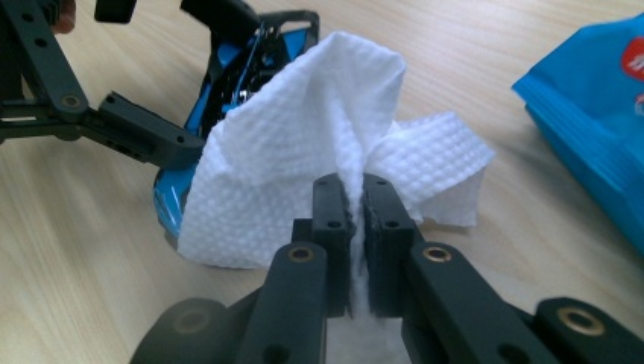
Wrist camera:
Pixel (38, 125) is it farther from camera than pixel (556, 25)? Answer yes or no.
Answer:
No.
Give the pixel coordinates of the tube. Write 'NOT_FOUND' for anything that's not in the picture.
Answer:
NOT_FOUND
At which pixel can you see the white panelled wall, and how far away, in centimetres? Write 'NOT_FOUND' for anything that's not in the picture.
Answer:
NOT_FOUND
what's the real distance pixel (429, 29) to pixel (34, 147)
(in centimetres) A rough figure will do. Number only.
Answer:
27
